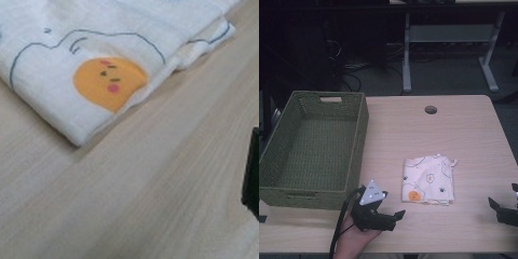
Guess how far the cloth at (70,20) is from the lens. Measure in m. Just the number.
0.188

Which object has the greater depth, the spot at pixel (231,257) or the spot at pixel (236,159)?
spot at pixel (236,159)

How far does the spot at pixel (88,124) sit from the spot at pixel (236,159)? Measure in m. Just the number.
0.071

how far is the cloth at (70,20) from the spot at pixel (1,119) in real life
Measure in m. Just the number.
0.067

